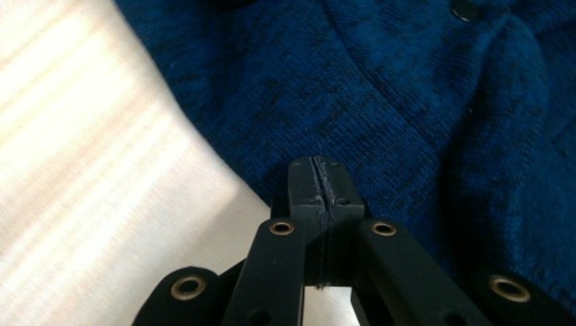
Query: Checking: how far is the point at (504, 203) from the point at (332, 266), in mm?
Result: 62 millimeters
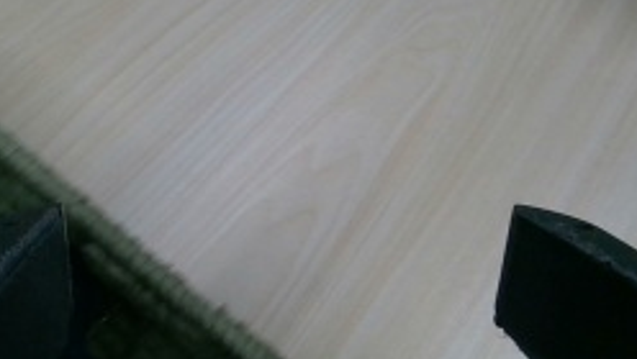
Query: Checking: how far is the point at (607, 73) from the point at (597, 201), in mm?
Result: 89 millimeters
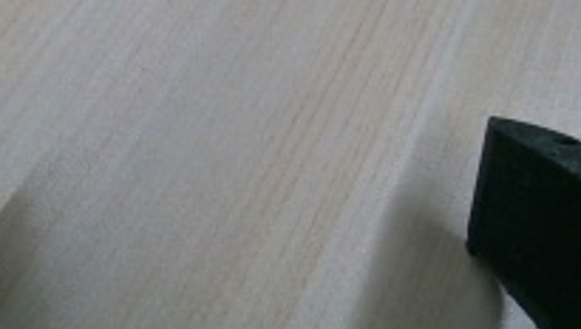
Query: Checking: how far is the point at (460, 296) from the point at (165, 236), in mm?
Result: 49 millimeters
